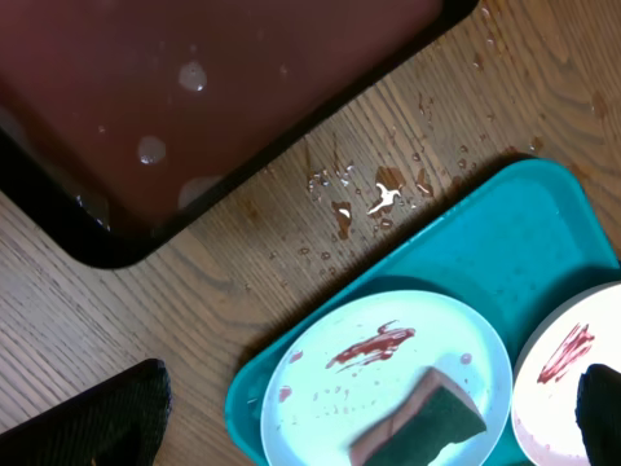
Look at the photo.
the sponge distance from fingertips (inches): 9.3
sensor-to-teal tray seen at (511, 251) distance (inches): 12.5
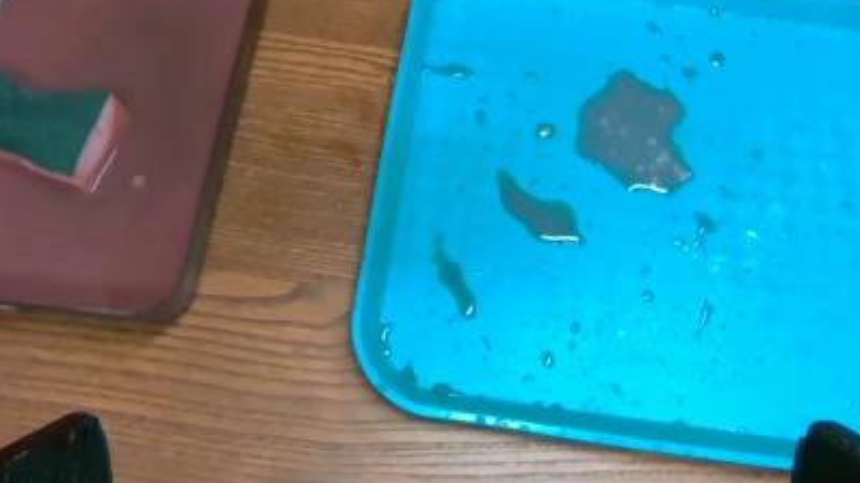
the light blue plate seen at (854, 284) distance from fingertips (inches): 14.8
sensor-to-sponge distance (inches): 14.8
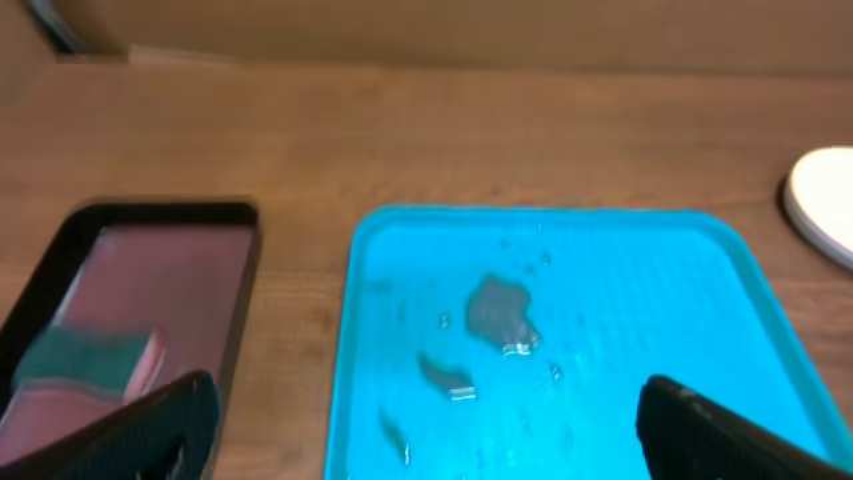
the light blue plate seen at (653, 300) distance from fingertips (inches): 15.6
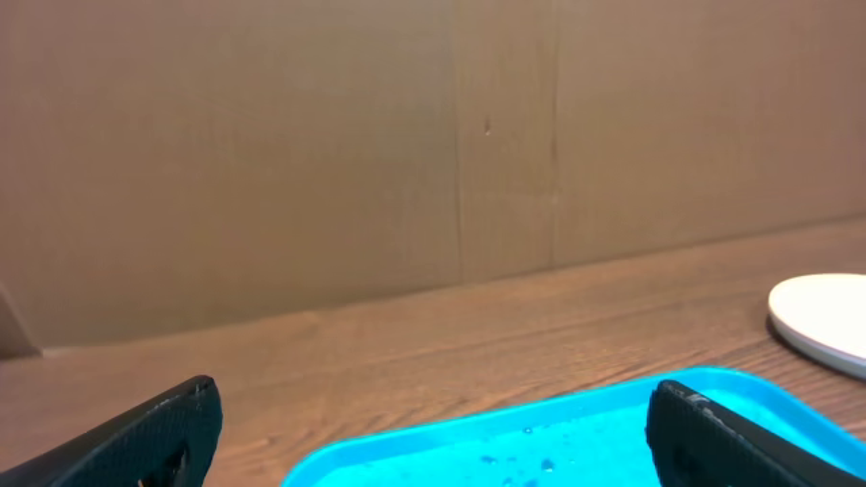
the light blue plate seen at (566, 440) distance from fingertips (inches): 12.0
